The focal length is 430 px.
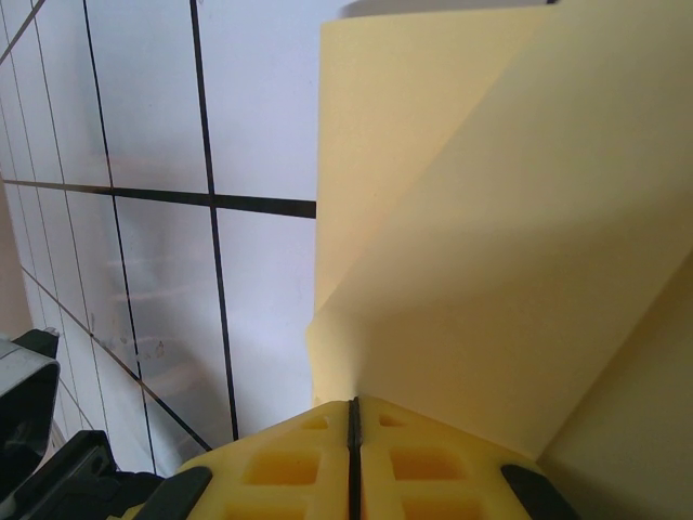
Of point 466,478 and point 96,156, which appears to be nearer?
point 466,478

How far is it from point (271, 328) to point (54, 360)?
64mm

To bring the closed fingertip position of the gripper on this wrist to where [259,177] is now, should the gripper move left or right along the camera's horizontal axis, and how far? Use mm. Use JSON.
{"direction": "left", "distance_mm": 24}

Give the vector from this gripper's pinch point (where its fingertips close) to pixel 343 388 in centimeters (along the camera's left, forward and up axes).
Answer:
(0.3, 0.3, 0.7)

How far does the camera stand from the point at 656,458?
0.056 m

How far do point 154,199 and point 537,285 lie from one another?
5.85 inches

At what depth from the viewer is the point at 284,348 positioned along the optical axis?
0.117 meters

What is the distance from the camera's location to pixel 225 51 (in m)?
0.111

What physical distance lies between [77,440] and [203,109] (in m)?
0.141

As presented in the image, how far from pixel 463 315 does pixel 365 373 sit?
0.029 metres

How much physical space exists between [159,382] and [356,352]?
0.149 m

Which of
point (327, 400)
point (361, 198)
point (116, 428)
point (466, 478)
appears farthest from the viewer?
point (116, 428)

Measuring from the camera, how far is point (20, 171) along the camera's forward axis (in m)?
0.386

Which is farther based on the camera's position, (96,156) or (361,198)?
(96,156)

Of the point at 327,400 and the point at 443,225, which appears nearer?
the point at 443,225

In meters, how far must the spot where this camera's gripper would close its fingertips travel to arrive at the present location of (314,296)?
0.030

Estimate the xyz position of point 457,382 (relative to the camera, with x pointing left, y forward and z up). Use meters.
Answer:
(-0.019, 0.073, -0.020)

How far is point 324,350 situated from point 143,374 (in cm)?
15.9

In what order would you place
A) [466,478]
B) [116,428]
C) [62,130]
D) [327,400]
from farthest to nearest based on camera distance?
1. [116,428]
2. [62,130]
3. [327,400]
4. [466,478]

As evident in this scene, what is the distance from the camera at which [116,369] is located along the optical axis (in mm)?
259

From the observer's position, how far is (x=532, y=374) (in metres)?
0.063

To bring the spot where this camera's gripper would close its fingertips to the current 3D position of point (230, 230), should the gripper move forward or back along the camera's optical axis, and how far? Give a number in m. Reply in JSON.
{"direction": "forward", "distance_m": 0.033}

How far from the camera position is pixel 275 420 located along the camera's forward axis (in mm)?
127

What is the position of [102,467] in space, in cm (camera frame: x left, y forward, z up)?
(10.0, 17.3, -8.3)

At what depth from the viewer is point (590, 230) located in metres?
0.056

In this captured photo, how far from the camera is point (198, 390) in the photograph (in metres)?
0.167

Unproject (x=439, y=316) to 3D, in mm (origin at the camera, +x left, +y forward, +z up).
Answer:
(-16, 73, -9)
